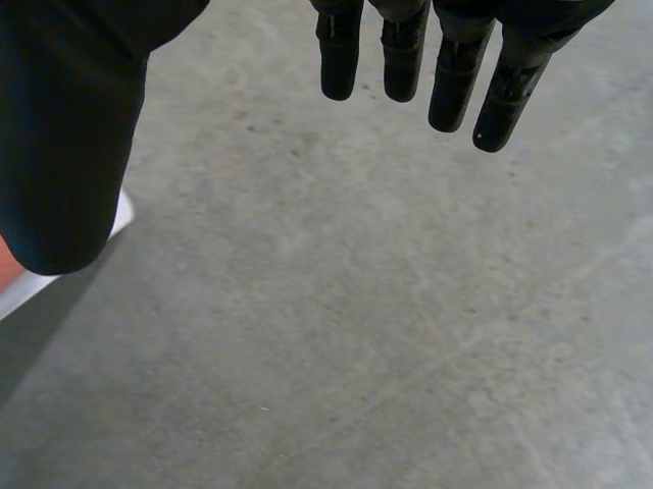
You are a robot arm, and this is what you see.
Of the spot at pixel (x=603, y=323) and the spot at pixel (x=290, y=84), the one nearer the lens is the spot at pixel (x=290, y=84).
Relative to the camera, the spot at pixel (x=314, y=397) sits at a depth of 74.7 cm.
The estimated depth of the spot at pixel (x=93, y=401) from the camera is 69.6 cm.
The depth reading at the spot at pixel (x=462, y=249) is 69.1 cm.
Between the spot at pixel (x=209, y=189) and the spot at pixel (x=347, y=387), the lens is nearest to the spot at pixel (x=209, y=189).
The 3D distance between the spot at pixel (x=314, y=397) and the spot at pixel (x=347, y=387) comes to 6.4 cm.
